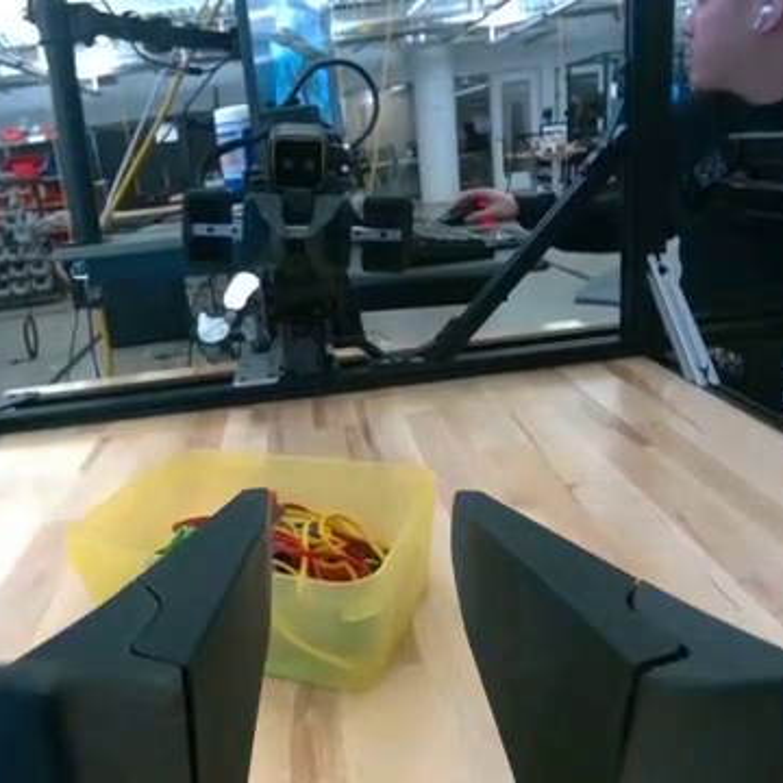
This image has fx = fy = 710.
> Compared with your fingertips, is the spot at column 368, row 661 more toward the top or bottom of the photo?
The spot at column 368, row 661 is nearer the bottom of the photo than the fingertips.
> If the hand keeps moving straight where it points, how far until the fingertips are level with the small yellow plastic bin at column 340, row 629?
Close to 13.2 centimeters.
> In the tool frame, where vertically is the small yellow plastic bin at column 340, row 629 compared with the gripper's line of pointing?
Estimate: 12.4 centimeters down.
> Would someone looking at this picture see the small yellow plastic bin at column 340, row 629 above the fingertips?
No.
